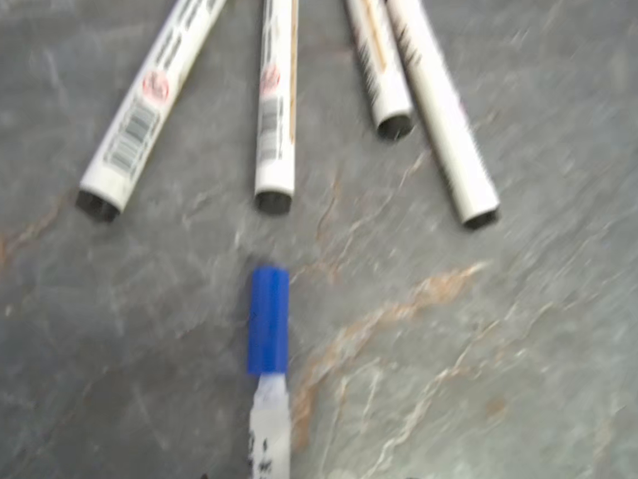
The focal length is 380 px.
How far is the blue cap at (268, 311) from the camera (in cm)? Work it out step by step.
Real size ≈ 3.4 cm
Edges: (267, 373), (270, 266)
Size in the image = √((270 − 267)² + (373 − 266)²) = 107 px
Distance = focal length × real size / size in the image = 380 × 3.4 / 107 = 12.1 cm
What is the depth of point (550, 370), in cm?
16.2
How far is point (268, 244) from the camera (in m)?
0.142
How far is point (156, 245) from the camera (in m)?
0.133
